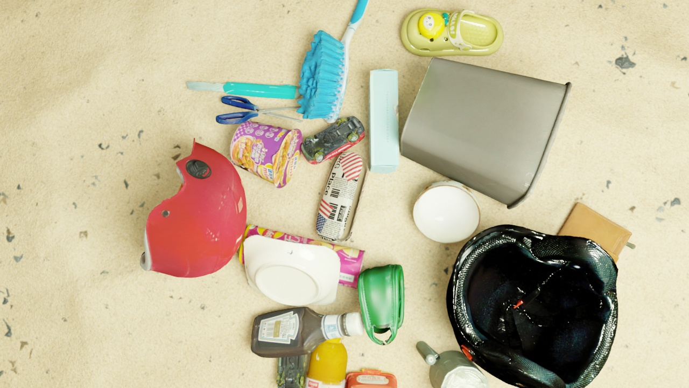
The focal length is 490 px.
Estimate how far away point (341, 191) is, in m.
0.83
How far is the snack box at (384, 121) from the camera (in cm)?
88.5
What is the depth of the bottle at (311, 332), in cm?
83.0
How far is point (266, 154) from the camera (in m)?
0.82
